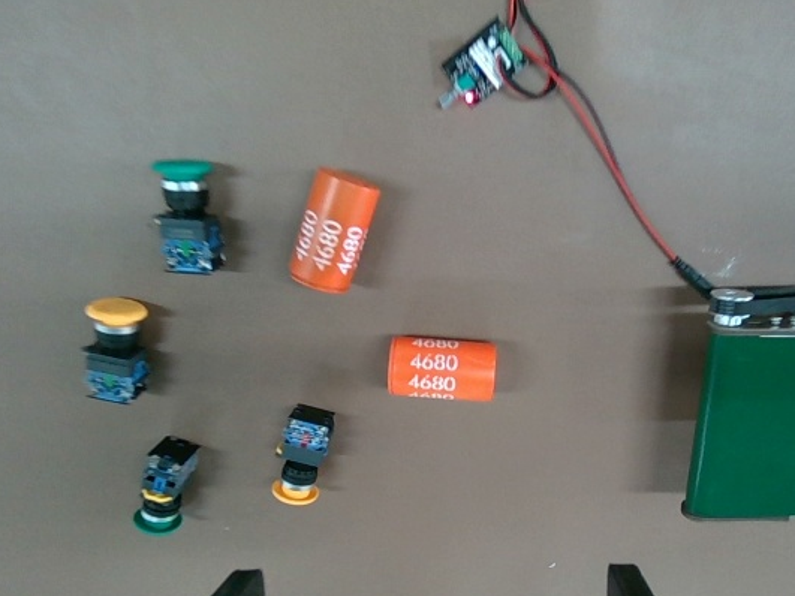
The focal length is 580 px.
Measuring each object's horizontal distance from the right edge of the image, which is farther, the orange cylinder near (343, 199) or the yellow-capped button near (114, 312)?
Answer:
the yellow-capped button
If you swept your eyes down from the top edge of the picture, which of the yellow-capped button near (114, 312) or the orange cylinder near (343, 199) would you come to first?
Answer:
the orange cylinder
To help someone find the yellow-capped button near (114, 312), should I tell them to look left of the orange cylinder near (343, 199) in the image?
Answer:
yes
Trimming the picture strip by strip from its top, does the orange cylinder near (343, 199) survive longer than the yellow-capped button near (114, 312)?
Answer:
no
